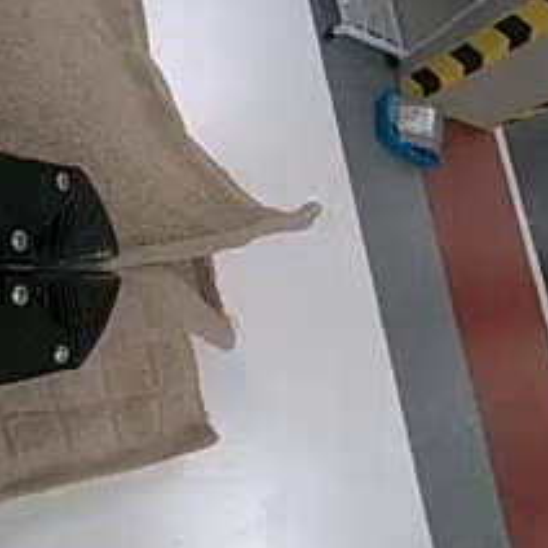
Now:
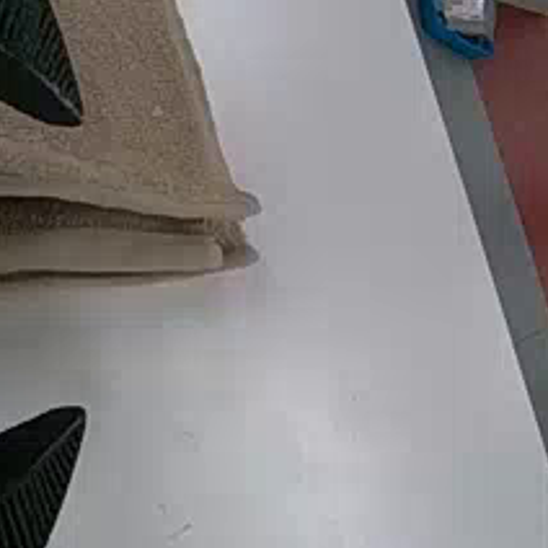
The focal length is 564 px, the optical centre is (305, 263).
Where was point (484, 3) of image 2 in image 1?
[434, 121]
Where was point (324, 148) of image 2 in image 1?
[283, 343]
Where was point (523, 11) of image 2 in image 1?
[470, 127]
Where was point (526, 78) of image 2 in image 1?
[468, 186]
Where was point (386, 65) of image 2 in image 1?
[337, 265]
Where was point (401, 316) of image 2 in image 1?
[333, 482]
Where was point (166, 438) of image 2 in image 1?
out of view
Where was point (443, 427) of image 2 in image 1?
out of view
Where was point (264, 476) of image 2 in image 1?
out of view
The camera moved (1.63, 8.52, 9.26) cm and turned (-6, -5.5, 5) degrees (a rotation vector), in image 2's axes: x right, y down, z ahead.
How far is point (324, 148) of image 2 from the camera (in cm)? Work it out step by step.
Match in image 1: (283, 343)
Lens distortion: small
With the camera's turn undone = (283, 343) rotated by (6, 5.5, -5) degrees = (342, 283)
Disparity in y = 283 − 148 = 135 px
Pixels from centre = 283 − 263 = 20 px
Depth = (focal length × move down − pixels from centre × move ahead) ÷ disparity = (564 × 8.52 − 20 × 9.26) ÷ 135 = (4805.28 − 185.2) ÷ 135 = 4620.08 ÷ 135 = 34.2 cm
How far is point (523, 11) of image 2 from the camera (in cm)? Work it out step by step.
Match in image 1: (470, 127)
Lens distortion: small
With the camera's turn undone = (470, 127) rotated by (6, 5.5, -5) degrees = (521, 39)
Disparity in y = 39 − 11 = 28 px
Pixels from centre = 39 − 263 = -224 px
Depth = (focal length × move down − pixels from centre × move ahead) ÷ disparity = (564 × 8.52 − (-224) × 9.26) ÷ 28 = (4805.28 − (-2074.24)) ÷ 28 = 6879.52 ÷ 28 = 245.7 cm
